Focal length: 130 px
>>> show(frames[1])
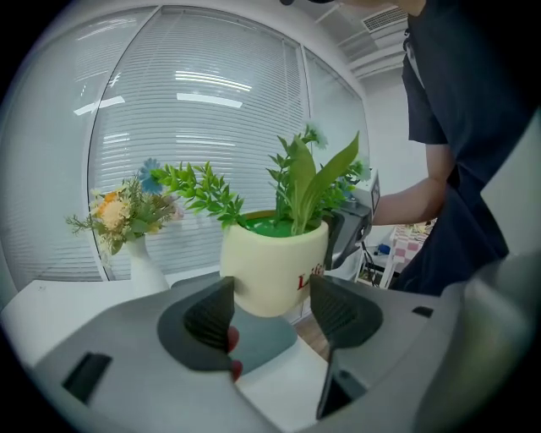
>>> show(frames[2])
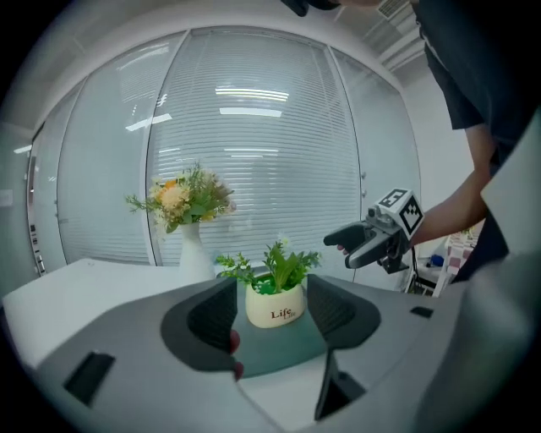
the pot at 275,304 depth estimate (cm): 18.5
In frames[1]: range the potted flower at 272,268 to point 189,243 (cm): 47.0
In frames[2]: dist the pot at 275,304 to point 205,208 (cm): 24.5
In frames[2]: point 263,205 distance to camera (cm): 50.5
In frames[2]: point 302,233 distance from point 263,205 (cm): 21.1
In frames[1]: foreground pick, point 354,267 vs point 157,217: point 157,217
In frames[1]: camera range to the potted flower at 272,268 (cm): 7.9
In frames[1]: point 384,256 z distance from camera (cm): 93.0
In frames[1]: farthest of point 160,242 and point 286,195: point 160,242
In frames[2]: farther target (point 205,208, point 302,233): point 302,233
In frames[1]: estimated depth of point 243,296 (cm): 8.8
